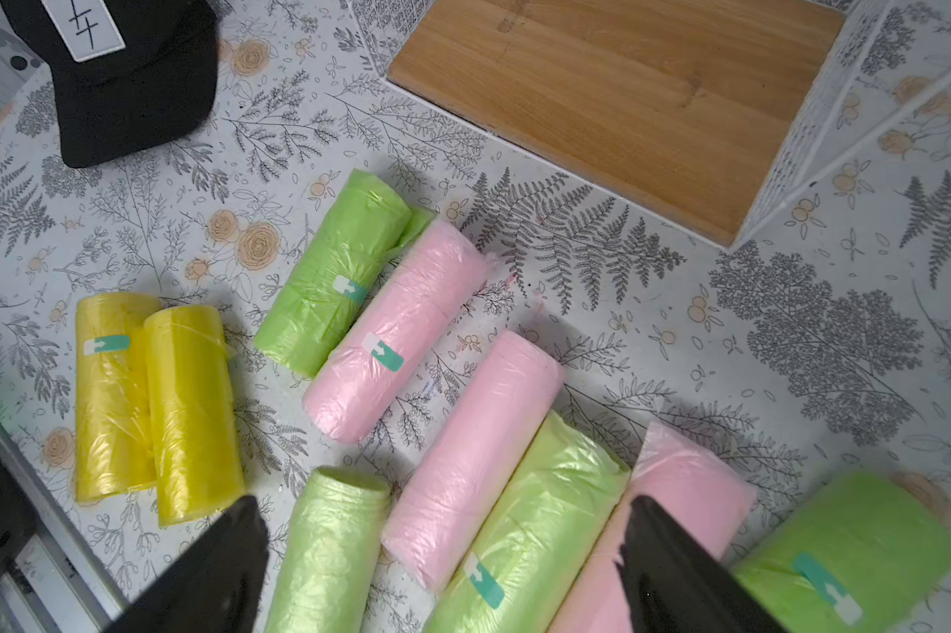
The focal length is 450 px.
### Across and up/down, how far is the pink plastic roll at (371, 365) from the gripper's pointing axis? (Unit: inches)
The in-plane displacement from the gripper axis to the pink plastic roll at (371, 365) amounts to 1.8 in left and 3.5 in down.

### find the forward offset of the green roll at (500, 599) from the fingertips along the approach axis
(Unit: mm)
Still 74 mm.

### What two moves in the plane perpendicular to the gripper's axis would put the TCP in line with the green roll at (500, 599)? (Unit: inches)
To line the gripper up with the green roll at (500, 599) in its own frame, it should move 1.1 in right and 6.4 in down.

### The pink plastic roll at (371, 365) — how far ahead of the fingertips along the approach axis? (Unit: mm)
Close to 161 mm.

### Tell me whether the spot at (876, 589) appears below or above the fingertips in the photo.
In the photo, the spot at (876, 589) is below the fingertips.

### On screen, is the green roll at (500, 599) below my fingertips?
Yes.

